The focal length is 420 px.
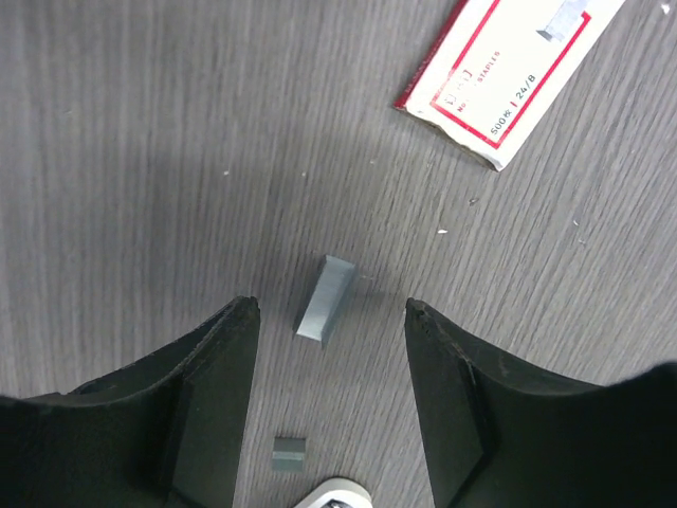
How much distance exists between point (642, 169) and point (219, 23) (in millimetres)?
150

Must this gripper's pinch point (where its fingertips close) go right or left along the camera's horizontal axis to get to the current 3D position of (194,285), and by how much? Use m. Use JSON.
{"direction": "left", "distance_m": 0.051}

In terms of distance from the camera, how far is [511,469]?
0.208 feet

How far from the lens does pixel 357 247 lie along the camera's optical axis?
15.1 cm

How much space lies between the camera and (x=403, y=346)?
0.555 feet

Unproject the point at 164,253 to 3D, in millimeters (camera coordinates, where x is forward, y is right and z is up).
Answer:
(148, -63, 1)

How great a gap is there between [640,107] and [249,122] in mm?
130

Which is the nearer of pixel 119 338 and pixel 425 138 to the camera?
pixel 425 138

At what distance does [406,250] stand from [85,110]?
0.379 ft

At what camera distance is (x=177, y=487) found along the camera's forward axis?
7.5 cm

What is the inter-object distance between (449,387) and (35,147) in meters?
0.144

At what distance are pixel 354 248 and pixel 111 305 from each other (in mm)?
94

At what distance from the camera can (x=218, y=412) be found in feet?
0.325

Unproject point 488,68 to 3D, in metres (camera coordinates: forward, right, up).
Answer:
(0.121, 0.044, 0.055)

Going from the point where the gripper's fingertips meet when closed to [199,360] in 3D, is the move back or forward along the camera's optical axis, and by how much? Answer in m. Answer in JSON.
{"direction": "back", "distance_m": 0.060}

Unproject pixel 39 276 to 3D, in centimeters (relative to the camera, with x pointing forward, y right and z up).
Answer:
(14.9, -10.9, -0.7)

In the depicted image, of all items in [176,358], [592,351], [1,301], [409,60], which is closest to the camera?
[176,358]

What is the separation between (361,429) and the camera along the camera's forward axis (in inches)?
7.29

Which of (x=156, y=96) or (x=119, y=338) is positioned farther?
(x=119, y=338)

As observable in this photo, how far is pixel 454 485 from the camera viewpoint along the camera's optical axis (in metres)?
0.090

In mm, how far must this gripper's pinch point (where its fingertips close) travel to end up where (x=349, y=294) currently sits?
12

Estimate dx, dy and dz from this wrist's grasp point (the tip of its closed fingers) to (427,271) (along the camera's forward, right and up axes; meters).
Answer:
(0.007, 0.037, 0.012)

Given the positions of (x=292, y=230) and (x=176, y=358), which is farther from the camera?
(x=292, y=230)

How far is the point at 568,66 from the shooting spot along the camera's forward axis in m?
0.120

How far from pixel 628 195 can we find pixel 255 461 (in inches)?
7.46

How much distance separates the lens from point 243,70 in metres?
0.127

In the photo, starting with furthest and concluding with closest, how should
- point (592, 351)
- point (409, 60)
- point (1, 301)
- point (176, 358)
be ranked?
1. point (592, 351)
2. point (1, 301)
3. point (409, 60)
4. point (176, 358)
